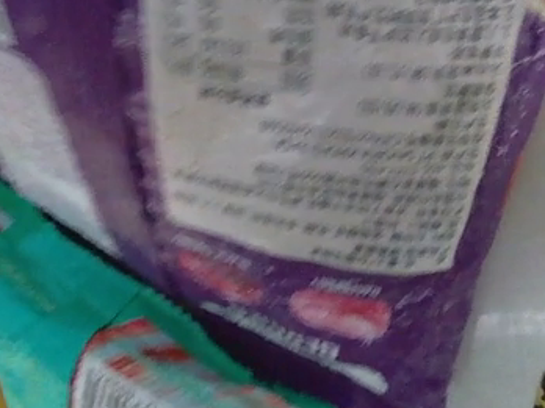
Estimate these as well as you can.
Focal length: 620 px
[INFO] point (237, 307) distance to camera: 12.5 cm
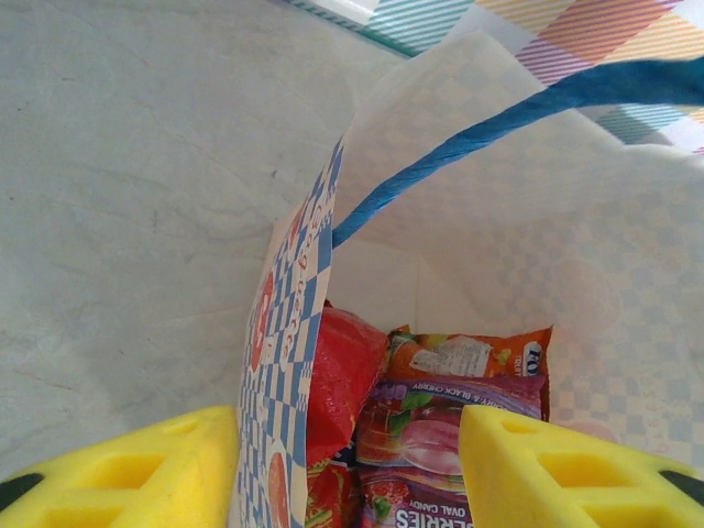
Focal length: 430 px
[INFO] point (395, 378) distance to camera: 32.4 cm
